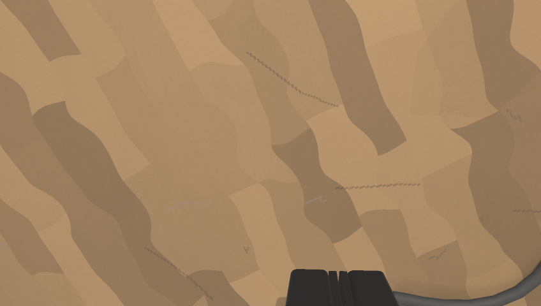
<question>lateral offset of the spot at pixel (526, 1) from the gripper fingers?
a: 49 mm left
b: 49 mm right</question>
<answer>b: 49 mm right</answer>
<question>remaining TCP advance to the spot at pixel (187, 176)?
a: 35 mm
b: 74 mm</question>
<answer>a: 35 mm</answer>
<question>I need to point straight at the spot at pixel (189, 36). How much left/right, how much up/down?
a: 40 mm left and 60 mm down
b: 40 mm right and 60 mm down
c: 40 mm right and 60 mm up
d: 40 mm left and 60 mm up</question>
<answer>d: 40 mm left and 60 mm up</answer>
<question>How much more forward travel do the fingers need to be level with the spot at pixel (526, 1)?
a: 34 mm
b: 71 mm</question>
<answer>a: 34 mm</answer>
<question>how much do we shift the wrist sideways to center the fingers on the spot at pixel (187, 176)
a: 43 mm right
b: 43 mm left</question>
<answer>b: 43 mm left</answer>
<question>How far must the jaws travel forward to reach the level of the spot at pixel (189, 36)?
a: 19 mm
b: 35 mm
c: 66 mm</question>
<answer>b: 35 mm</answer>
